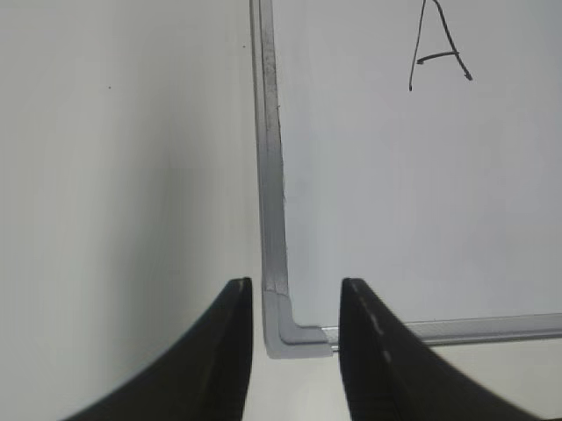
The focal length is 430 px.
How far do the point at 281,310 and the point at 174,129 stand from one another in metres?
0.182

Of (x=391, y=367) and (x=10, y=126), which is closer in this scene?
(x=391, y=367)

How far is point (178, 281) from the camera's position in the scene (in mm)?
356

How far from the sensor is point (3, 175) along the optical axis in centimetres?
36.1

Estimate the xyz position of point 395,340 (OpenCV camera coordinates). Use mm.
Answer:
(22, 28, 85)

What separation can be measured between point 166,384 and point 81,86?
14.69 inches

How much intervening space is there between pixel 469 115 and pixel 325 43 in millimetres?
150

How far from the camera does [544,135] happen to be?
1.334ft

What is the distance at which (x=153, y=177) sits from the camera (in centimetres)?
37.2

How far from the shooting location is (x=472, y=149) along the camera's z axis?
0.397 metres

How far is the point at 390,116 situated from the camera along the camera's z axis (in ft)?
1.304

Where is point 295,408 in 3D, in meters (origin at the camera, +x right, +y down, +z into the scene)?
(0.011, 0.168, 0.344)

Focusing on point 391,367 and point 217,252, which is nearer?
point 391,367

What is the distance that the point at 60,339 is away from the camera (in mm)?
338

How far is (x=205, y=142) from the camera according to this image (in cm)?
38.3

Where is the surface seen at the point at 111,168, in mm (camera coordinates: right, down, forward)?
(-145, -23, 371)

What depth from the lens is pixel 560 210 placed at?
1.293ft

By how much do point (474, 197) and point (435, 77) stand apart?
0.387ft

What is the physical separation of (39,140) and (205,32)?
175mm

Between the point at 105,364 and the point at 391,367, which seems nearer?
the point at 391,367

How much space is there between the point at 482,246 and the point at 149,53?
1.129 feet
